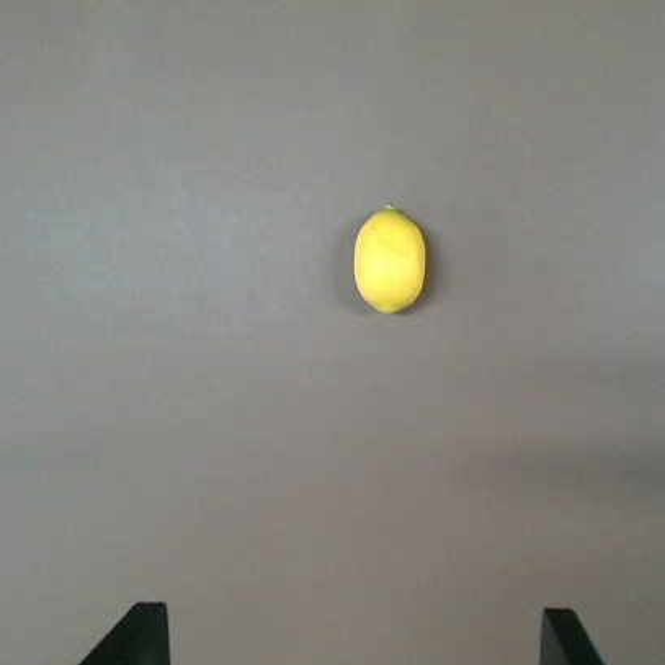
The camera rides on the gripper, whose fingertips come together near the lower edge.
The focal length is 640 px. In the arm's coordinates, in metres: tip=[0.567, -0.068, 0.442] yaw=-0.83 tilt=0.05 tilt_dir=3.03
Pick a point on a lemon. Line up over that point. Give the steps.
Lemon: pixel (388, 245)
Spot straight below the gripper: (403, 406)
Offset right in the image ≈ -0.008 m
Offset up in the image ≈ 0.144 m
Image right, in the arm's axes = (cos(yaw), sin(yaw)) = (cos(-0.83), sin(-0.83)) = (0.675, -0.738)
Image up, in the arm's axes = (-sin(yaw), cos(yaw)) = (0.738, 0.675)
Move = offset right × image right + offset up × image up = -0.008 × (0.675, -0.738) + 0.144 × (0.738, 0.675) = (0.101, 0.103) m
Target = tip + move = (0.567, -0.068) + (0.101, 0.103) = (0.668, 0.035) m
Distance to move = √(0.101² + 0.103²) = 0.144 m
Lined up before the move (within 0.02 m)? 0.144 ≥ 0.02, so no
